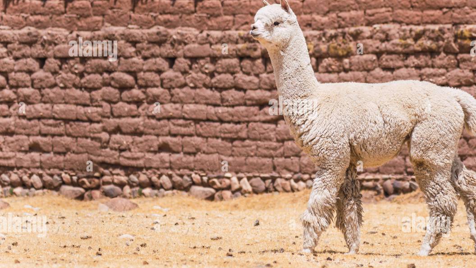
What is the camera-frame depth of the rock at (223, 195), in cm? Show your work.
Opposite edges: (214, 196), (232, 194)
Actual span across the line of sight ~ 30.5 cm
Apparent span = sqrt((232 - 214)**2 + (196 - 194)**2) = 18 px
Focal length ~ 850 px
Distance = focal length * actual span / apparent span = 850 * 30.5 / 18 = 1440.3 cm
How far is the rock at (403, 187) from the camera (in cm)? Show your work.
Opposite edges: (393, 188), (411, 188)
Actual span across the line of sight ~ 27.3 cm
Apparent span = 411 - 393 = 18 px
Distance = focal length * actual span / apparent span = 850 * 27.3 / 18 = 1289.2 cm
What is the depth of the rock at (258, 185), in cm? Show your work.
Opposite edges: (254, 177), (261, 193)
Actual span across the line of sight ~ 28.0 cm
Apparent span = sqrt((261 - 254)**2 + (193 - 177)**2) = 17 px
Distance = focal length * actual span / apparent span = 850 * 28.0 / 17 = 1400.0 cm
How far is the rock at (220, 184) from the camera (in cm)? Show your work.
Opposite edges: (208, 183), (230, 183)
Actual span across the line of sight ~ 35.6 cm
Apparent span = 230 - 208 = 22 px
Distance = focal length * actual span / apparent span = 850 * 35.6 / 22 = 1375.5 cm
